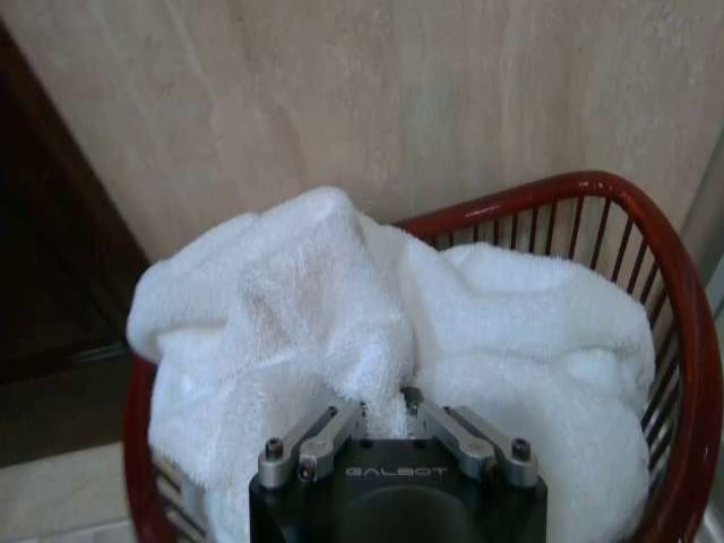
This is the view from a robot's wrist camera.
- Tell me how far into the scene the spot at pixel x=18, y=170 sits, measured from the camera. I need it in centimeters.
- Close to 26.8 centimetres.
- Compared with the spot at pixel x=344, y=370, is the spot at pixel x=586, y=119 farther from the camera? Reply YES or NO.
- YES
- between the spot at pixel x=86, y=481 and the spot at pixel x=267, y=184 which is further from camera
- The spot at pixel x=86, y=481 sits farther back.
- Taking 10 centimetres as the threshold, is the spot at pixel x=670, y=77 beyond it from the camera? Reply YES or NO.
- YES
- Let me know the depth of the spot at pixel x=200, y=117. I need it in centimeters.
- Looks like 27.2 centimetres.
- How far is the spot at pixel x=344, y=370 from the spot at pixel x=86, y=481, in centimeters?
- I'd say 78.2 centimetres.
